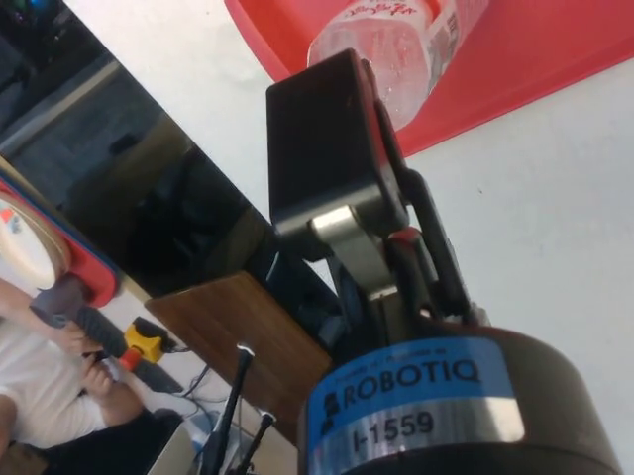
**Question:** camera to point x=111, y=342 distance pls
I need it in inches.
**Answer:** Somewhere near 60.3 in.

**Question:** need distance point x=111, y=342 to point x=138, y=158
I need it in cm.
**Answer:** That's roughly 52.3 cm.

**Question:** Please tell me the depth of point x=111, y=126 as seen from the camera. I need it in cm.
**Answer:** 219.7 cm from the camera.

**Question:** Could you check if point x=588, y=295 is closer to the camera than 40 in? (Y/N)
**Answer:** Y.

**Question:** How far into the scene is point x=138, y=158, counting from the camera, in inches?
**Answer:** Roughly 67.2 in from the viewpoint.

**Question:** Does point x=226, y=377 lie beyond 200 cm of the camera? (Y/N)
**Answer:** N.

